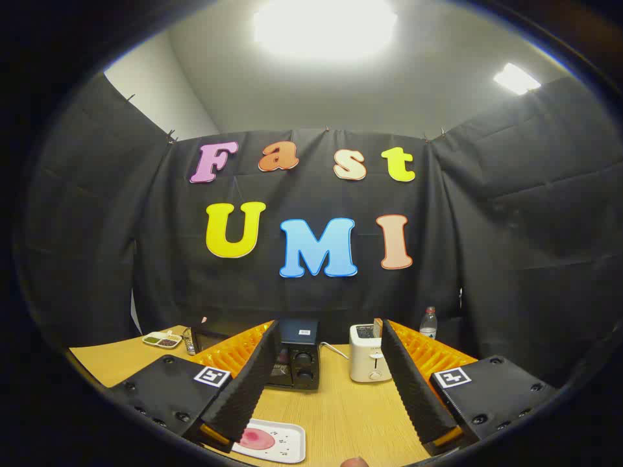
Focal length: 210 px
Is the white pop-up toaster at (x=368, y=353) out past 28 in from the camera? Return JSON.
Answer:
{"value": false}
Could you estimate how far the surface at (x=268, y=168) is from the camera (inches)? Return JSON.
Answer:
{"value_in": 44.6}
How much distance separates the camera from the black toaster oven at (x=298, y=356) (inches)? Return JSON.
Answer:
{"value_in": 15.8}
I need to know if the surface at (x=327, y=136) is closer than 100 in to the camera. Return JSON.
Answer:
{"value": true}
How far from the camera would you say the surface at (x=429, y=383) is (inches)? Return JSON.
Answer:
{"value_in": 2.3}
distance from camera to the surface at (x=421, y=368) (inches)? Return JSON.
Answer:
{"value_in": 2.8}
From where this photo was taken, how far away is the surface at (x=340, y=372) (inches)? Return JSON.
Answer:
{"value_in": 20.0}
